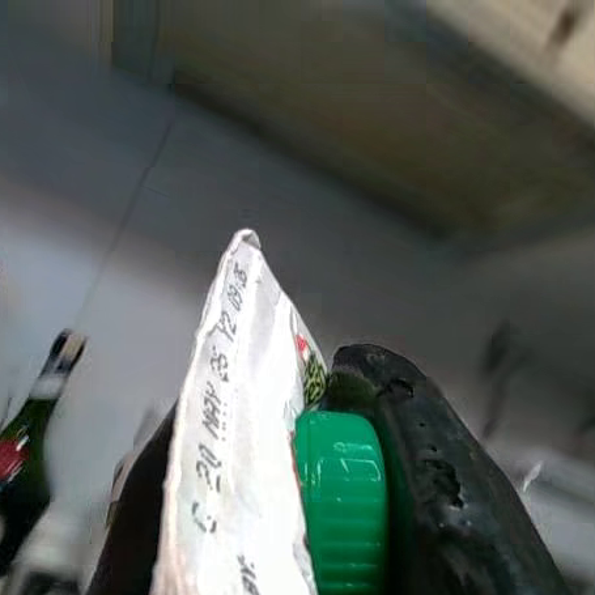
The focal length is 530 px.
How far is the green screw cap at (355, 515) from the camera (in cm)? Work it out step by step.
Real size: about 1.0 cm
Endpoints: (306, 522), (388, 511)
Size in pixels = sqrt((388 - 306)^2 + (522 - 511)^2) = 83 px
Distance = focal length * real size / size in pixels = 530 * 1.0 / 83 = 6.4 cm
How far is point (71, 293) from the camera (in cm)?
60.5
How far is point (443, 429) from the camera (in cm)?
6.6
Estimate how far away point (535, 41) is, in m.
0.333
